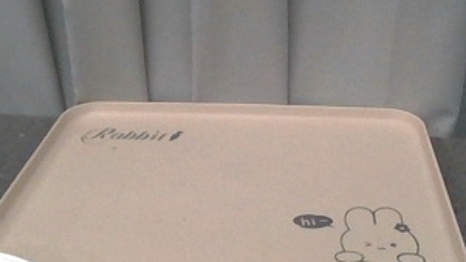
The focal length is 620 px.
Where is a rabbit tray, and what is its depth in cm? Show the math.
Location: (254, 193)
Edges: (12, 183), (450, 203)
Span in the image = √((450 − 12)² + (203 − 183)²) = 438 px
True span ≈ 38.0 cm
Distance from the camera = focal length × true span / span in the image = 620 × 38.0 / 438 = 53.8 cm
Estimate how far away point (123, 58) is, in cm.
63.1
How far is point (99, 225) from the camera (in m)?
0.508
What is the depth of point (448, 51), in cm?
60.0
